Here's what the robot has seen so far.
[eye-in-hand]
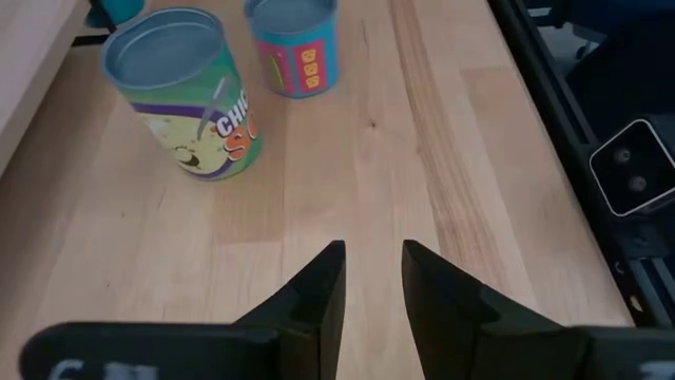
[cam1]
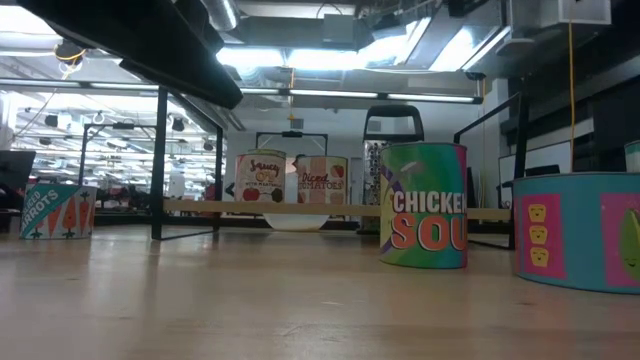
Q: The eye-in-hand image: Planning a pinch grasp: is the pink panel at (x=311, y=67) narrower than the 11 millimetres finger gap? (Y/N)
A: N
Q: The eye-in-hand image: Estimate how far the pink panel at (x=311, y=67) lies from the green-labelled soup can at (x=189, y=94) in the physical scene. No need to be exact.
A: Roughly 100 millimetres
